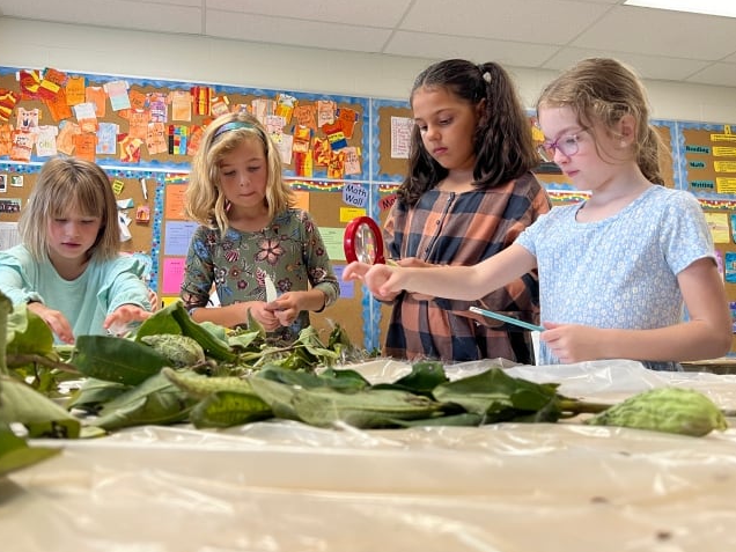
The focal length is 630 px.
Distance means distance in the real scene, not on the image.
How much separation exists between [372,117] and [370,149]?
0.16 metres

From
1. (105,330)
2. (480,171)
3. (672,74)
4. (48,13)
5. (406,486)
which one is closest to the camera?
(406,486)

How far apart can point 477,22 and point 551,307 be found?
80.9 inches

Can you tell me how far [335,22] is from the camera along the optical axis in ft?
9.01

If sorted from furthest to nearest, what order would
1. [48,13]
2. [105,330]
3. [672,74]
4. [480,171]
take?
[672,74], [48,13], [480,171], [105,330]

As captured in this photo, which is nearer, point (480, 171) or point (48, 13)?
point (480, 171)

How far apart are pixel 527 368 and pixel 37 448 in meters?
0.59

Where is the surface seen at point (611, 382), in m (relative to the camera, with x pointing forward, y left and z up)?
(0.59, -0.23, -0.10)

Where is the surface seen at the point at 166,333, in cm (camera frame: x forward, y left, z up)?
(49, 16, -5)

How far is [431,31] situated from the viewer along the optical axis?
2851mm

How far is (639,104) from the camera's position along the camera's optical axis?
101cm

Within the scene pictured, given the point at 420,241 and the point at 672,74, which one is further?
the point at 672,74

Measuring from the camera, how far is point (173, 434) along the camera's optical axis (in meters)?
0.32

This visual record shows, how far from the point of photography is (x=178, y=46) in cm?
284

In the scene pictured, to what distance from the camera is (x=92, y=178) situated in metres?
1.41

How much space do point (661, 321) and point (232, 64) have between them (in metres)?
2.47

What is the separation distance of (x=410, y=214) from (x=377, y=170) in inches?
68.3

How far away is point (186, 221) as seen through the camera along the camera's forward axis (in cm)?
281

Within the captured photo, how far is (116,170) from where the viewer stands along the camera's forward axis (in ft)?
8.98

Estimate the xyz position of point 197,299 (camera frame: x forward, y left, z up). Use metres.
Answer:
(1.45, 0.39, -0.05)

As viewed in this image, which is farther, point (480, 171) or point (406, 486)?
point (480, 171)

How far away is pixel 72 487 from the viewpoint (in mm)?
212

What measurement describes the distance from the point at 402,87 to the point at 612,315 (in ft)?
7.75
